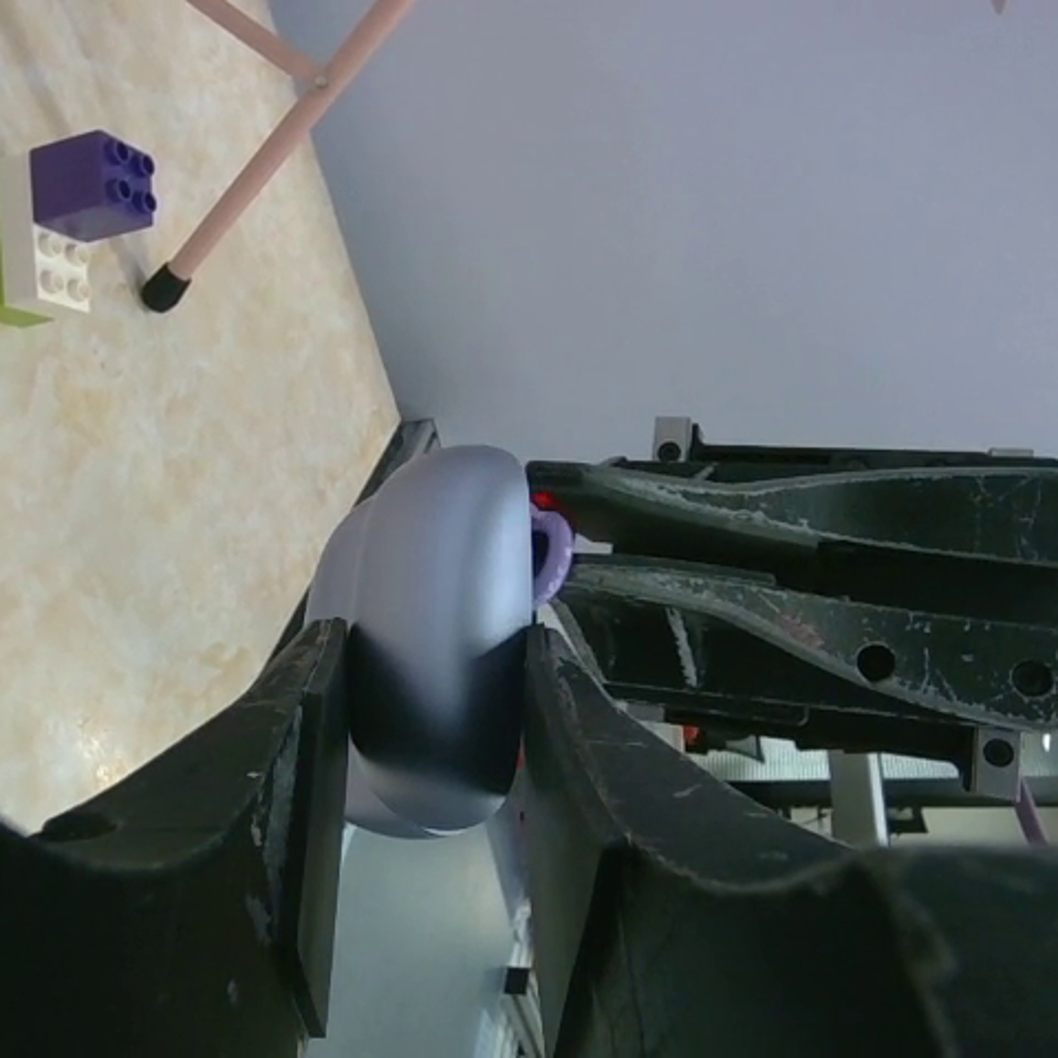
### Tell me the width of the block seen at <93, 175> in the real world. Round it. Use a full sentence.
The real width of the block seen at <93, 175> is roughly 2 inches.

